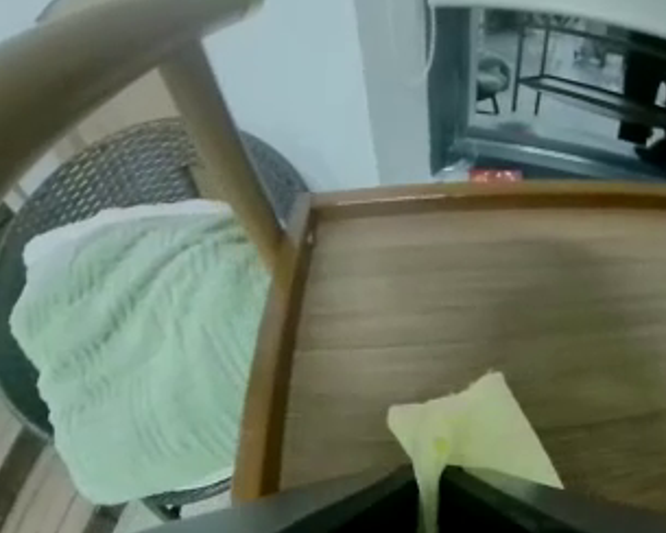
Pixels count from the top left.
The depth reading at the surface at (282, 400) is 13.1 centimetres.
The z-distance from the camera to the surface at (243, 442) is 11.7 centimetres.
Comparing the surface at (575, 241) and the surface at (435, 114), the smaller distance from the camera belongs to the surface at (575, 241).
